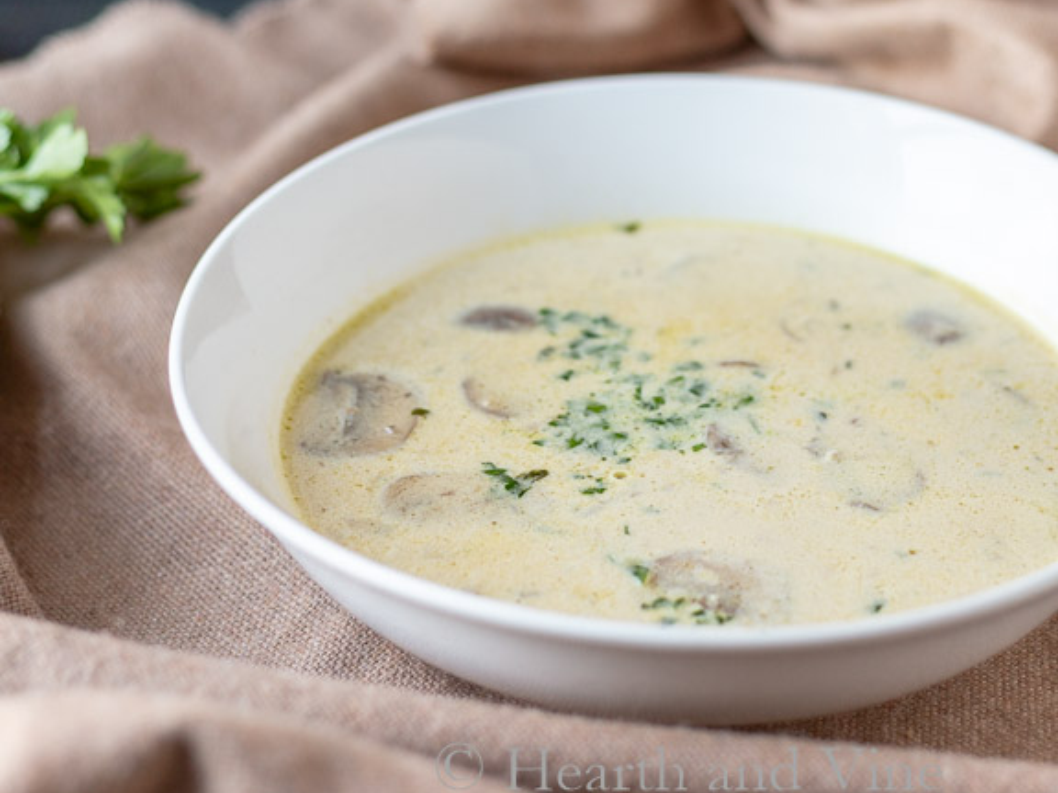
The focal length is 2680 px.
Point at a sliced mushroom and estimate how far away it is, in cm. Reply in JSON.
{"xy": [357, 415], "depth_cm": 51.4}
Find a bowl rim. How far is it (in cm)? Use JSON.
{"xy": [630, 630], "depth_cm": 42.0}
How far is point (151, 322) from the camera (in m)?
0.57
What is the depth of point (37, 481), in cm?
53.2
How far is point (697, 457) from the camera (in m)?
0.50
